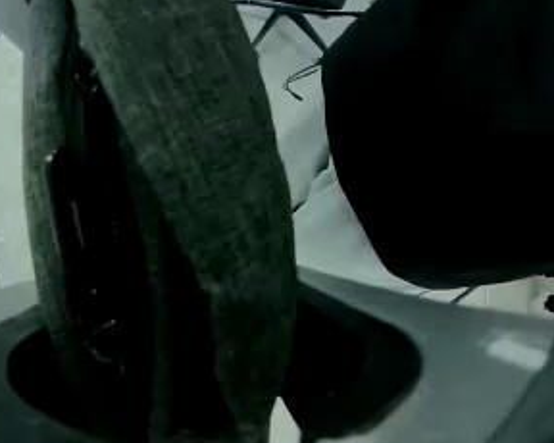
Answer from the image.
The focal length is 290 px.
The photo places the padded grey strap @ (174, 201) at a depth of 6.1 centimeters.
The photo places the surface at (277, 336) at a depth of 8.2 centimeters.
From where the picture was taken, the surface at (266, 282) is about 7.5 centimeters away.
